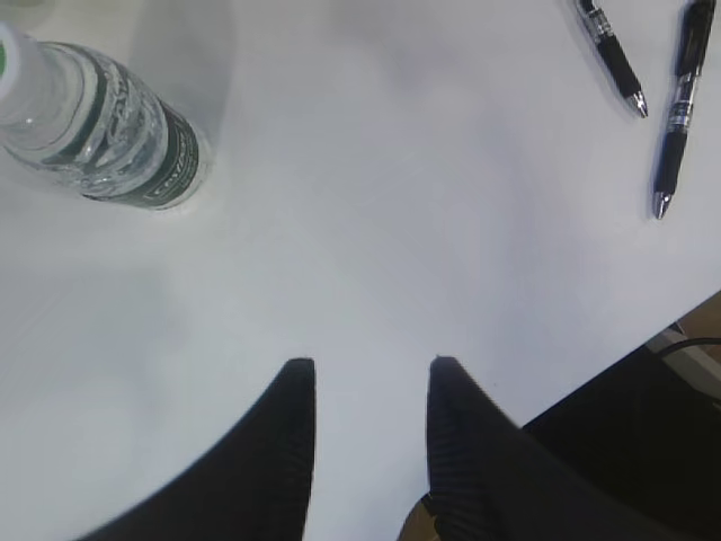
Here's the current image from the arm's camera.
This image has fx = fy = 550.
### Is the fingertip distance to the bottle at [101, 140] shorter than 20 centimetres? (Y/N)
Y.

